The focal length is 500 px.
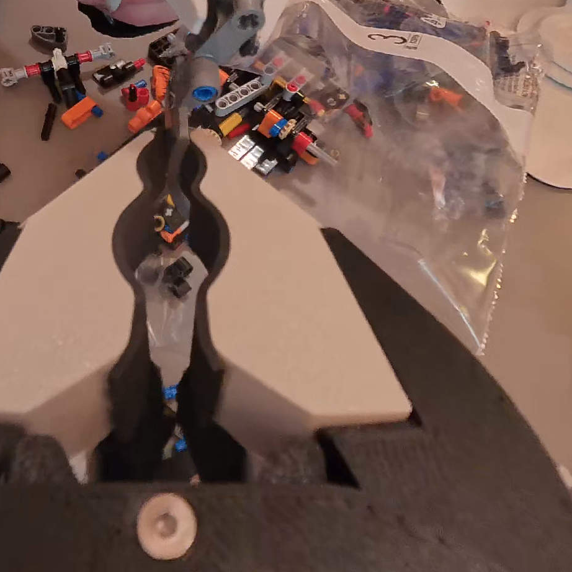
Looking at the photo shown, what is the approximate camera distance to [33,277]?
7.7 cm

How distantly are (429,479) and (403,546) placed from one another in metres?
0.01

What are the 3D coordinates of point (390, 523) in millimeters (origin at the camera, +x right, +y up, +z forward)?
(9, -22, 60)

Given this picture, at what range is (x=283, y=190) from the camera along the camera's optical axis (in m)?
0.29

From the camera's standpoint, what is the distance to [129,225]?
92 mm

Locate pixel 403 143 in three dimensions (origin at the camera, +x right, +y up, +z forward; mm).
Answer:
(68, 91, 315)

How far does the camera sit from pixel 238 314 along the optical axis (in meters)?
0.08

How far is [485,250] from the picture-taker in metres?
0.31

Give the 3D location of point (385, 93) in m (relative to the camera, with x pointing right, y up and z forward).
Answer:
(0.058, 0.121, 0.309)

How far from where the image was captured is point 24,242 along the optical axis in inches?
3.23

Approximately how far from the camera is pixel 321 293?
8.7 cm

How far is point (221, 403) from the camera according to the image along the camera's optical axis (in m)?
0.08

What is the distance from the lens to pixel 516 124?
0.29 meters
